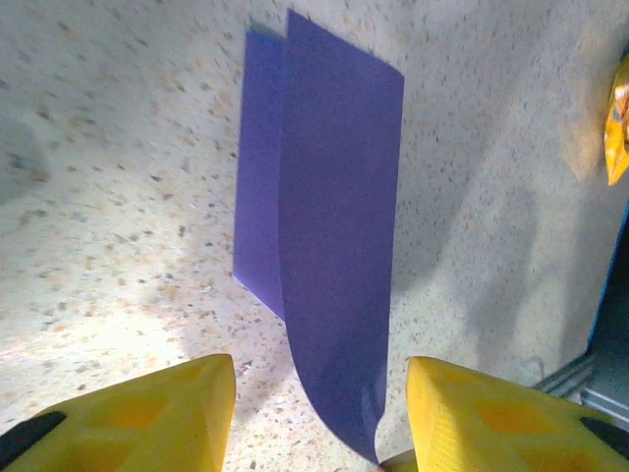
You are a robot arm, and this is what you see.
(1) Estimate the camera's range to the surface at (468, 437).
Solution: 6 centimetres.
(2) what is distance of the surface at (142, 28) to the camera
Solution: 12 centimetres.
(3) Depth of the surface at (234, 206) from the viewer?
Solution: 16 centimetres.
